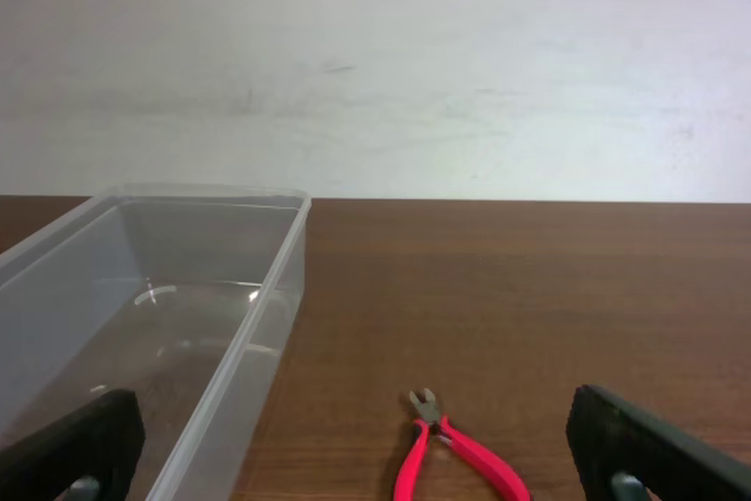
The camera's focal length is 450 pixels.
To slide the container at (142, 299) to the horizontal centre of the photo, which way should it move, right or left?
right
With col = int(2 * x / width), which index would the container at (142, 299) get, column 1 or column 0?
column 0
